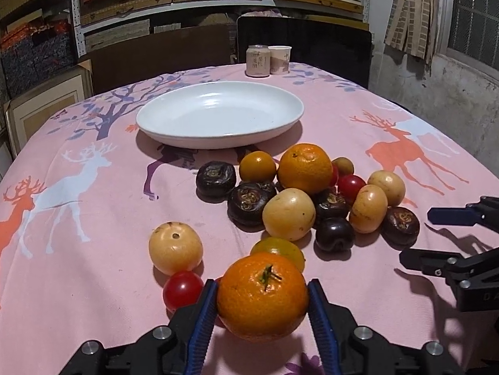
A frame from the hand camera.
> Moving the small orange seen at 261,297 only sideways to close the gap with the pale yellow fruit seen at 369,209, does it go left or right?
Right
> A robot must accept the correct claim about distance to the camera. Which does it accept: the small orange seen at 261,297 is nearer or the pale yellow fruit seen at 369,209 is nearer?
The small orange is nearer
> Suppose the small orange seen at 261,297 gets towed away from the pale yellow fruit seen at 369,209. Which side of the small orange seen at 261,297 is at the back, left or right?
Right
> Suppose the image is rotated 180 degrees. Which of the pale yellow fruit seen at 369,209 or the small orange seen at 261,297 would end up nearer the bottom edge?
The pale yellow fruit
